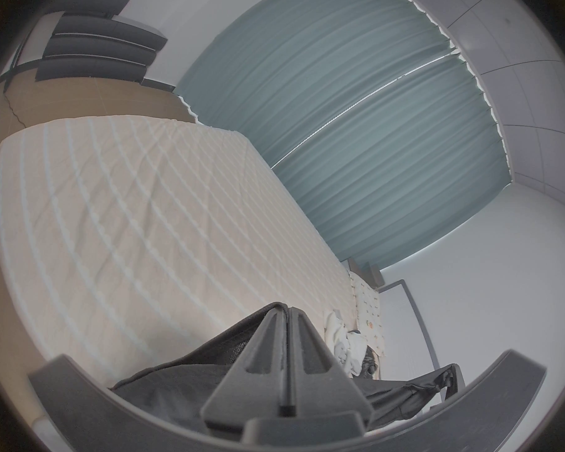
In terms of distance from the camera, by what margin does point (317, 261) exceed point (254, 206), in m? No need to be exact. Return JSON.
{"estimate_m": 0.26}
In terms of distance from the camera, by what margin does point (356, 256) exceed point (201, 303), in m? No need to be exact. Return JSON.
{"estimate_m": 1.44}
In terms of distance from the camera, by what margin does point (299, 226) exceed point (208, 261), in m? No need to be exact. Return JSON.
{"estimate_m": 0.69}
Judging from the image, how far is point (223, 115) from point (356, 256), in m? No need to be exact. Return JSON.
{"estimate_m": 2.16}
How long would a straight line from point (208, 261) to point (317, 261) be, in m? No need to be exact. Return JSON.
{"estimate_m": 0.77}
Is point (223, 115) more than 2 m from where the picture was taken? Return JSON.
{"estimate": false}
